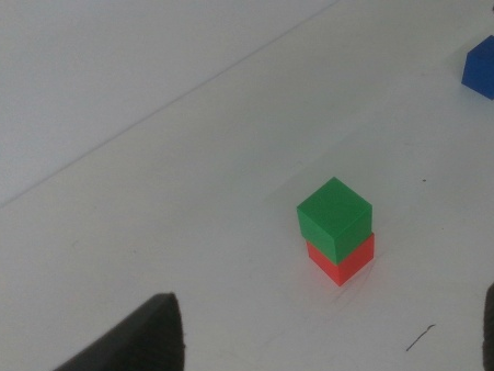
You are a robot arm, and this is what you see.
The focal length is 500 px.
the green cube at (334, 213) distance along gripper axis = 317 millimetres
